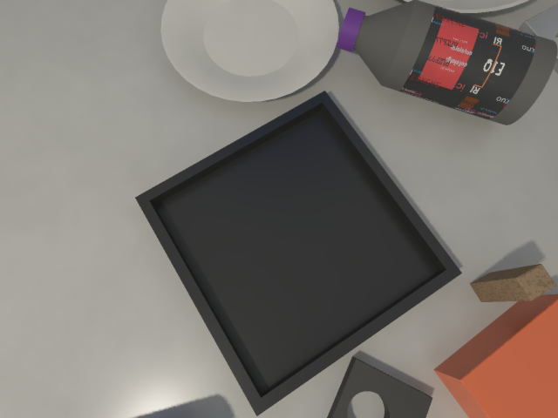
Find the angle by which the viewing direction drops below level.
roughly 75 degrees
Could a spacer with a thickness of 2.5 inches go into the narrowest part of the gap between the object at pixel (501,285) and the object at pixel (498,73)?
yes
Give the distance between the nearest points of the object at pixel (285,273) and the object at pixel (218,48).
roughly 0.4 inches
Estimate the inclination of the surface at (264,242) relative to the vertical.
roughly 90 degrees
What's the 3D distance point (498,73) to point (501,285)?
roughly 5.7 inches
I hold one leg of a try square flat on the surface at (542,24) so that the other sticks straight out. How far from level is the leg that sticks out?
roughly 90 degrees
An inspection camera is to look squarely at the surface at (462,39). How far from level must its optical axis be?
roughly 76 degrees
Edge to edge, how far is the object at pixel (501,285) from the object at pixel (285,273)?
roughly 0.5 inches
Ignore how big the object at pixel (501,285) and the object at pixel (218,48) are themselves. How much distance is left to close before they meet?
roughly 7.7 inches
